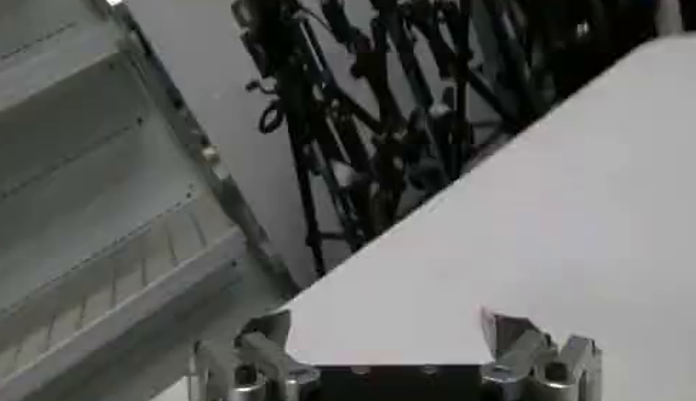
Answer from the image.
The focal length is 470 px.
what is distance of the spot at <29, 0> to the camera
~977 mm

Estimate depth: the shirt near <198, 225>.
I can't tell, because I don't see any shirt.

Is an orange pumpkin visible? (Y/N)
N

